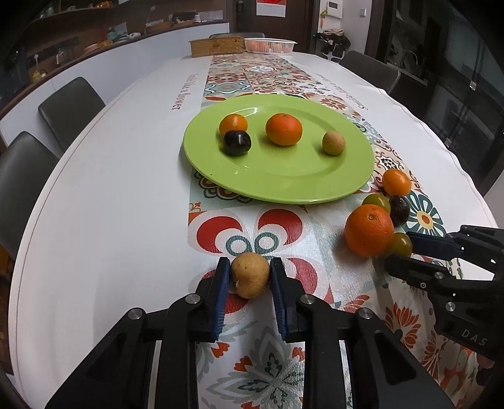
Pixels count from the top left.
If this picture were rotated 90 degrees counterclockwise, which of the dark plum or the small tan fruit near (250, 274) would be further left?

The dark plum

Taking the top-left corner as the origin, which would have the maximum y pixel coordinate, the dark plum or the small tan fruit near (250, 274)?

The small tan fruit

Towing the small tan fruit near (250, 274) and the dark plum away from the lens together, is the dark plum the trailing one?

No

